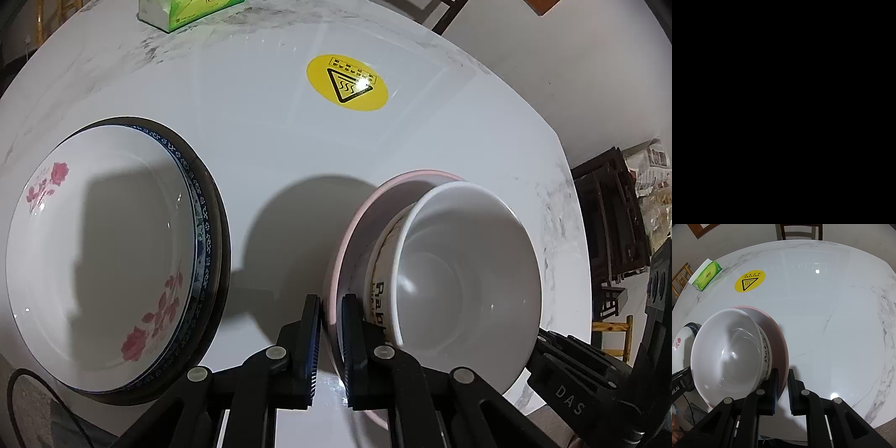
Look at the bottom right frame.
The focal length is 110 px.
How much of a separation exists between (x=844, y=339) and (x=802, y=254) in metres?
0.314

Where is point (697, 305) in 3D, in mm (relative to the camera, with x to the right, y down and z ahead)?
(-321, -122, 287)

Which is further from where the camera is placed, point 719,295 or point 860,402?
point 719,295

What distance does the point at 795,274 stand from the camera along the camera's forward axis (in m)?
0.250

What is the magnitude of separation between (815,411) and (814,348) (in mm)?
136

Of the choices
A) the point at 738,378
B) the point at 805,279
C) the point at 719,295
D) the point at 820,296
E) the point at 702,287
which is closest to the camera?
the point at 738,378

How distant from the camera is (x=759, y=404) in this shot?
0.064m

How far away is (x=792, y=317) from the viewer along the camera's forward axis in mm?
207

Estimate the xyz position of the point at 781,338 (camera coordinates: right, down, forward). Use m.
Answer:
(-0.003, 0.002, 0.118)

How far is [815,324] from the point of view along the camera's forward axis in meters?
0.196

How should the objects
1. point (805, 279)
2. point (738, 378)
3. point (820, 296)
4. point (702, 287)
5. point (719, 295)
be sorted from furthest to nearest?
point (702, 287)
point (719, 295)
point (805, 279)
point (820, 296)
point (738, 378)

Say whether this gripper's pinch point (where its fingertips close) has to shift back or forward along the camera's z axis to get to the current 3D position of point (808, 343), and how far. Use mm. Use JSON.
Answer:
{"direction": "forward", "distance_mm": 60}

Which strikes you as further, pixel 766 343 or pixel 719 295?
pixel 719 295

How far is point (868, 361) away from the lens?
0.513ft

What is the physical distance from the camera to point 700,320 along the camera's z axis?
0.833 ft

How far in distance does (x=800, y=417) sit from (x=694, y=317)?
1.398ft

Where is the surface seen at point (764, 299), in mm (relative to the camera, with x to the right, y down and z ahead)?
(-44, -85, 233)

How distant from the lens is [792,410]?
0.200ft

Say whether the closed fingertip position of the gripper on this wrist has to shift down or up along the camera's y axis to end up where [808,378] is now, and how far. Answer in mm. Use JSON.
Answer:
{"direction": "down", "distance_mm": 25}

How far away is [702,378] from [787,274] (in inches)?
11.57

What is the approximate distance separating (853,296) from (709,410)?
45.7 cm

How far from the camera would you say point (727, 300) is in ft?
0.842

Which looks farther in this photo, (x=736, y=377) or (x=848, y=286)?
(x=848, y=286)

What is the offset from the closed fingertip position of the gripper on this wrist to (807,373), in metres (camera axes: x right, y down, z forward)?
(0.041, 0.017, 0.043)

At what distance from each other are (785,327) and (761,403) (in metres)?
0.153

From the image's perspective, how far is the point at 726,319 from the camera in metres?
0.122

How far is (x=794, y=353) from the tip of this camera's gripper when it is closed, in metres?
0.062
